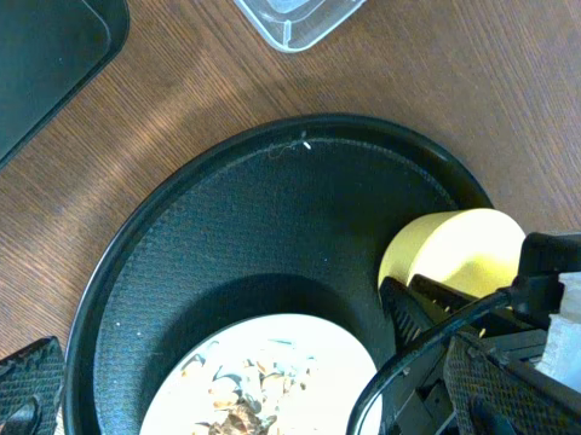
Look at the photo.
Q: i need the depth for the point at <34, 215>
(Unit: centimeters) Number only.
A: 21.9
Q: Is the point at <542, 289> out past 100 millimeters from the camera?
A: yes
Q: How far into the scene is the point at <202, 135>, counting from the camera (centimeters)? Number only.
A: 25.1
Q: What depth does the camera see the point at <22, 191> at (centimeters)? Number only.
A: 21.5
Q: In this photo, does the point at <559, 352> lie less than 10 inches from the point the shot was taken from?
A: yes
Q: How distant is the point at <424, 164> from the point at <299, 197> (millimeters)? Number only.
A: 106
